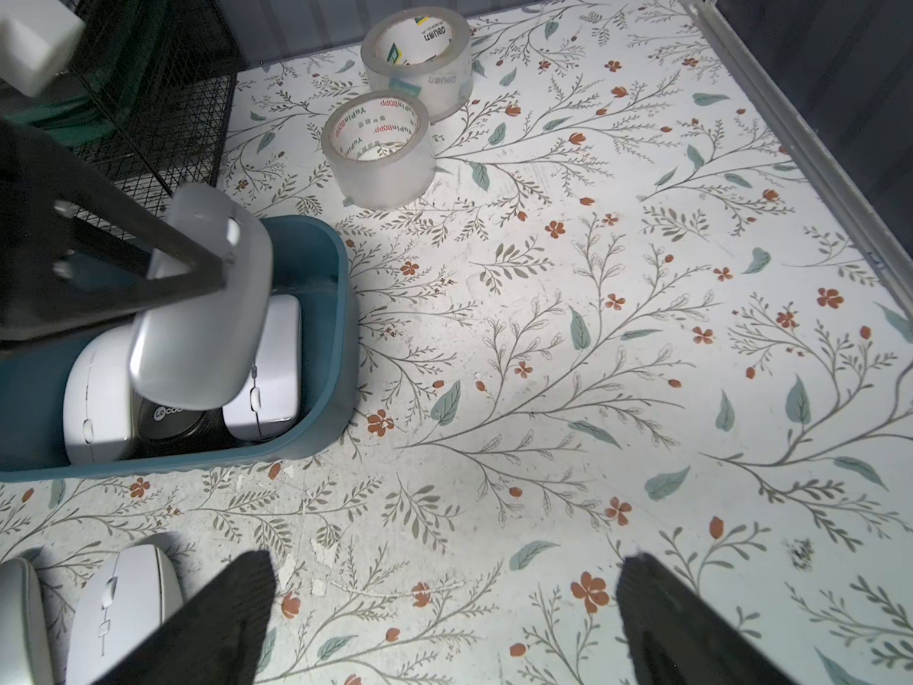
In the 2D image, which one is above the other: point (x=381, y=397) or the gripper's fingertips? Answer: point (x=381, y=397)
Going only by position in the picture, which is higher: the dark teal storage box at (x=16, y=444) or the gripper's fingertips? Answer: the dark teal storage box at (x=16, y=444)
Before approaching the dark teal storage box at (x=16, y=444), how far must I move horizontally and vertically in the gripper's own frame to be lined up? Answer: 29.1 centimetres left, 8.4 centimetres down
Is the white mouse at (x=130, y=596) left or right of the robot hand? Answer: left
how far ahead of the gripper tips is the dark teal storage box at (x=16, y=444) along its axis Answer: 14.4 centimetres
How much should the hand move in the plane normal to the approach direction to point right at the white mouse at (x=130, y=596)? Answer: 19.0 centimetres left, 13.9 centimetres down
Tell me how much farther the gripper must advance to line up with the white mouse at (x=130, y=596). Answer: 8.4 centimetres
